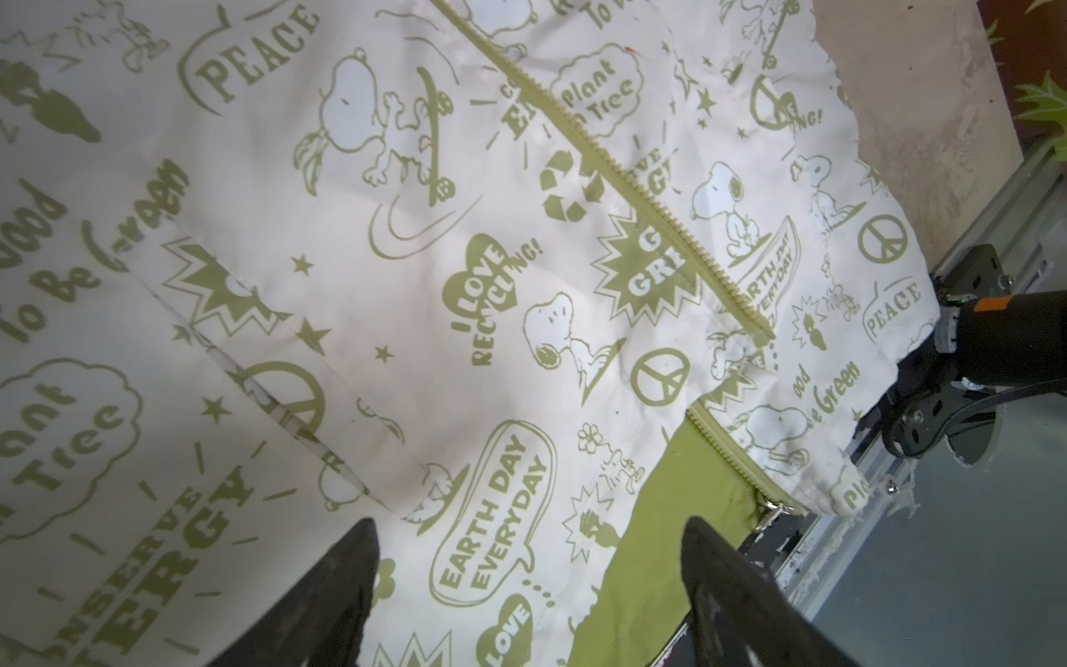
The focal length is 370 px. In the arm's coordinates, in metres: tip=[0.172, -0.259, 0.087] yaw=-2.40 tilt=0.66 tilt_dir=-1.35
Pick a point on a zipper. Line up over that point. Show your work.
Zipper: pixel (634, 190)
Where the gripper would land: (473, 471)
Gap right in the picture ≈ 0.071 m
Gap up in the picture ≈ 0.117 m
Picture right, in the arm's axes = (cos(yaw), sin(yaw)) = (cos(-2.40), sin(-2.40)) = (-0.737, -0.675)
Picture up, in the arm's axes = (-sin(yaw), cos(yaw)) = (0.675, -0.737)
Move = gap right · picture right + gap up · picture up = 0.071 · (-0.737, -0.675) + 0.117 · (0.675, -0.737) = (0.027, -0.134) m
Goal = tip + move = (0.172, -0.259) + (0.027, -0.134) = (0.199, -0.393) m
Distance to move = √(0.027² + (-0.134)²) = 0.137 m
Already lined up (within 0.02 m)? 0.137 ≥ 0.02, so no
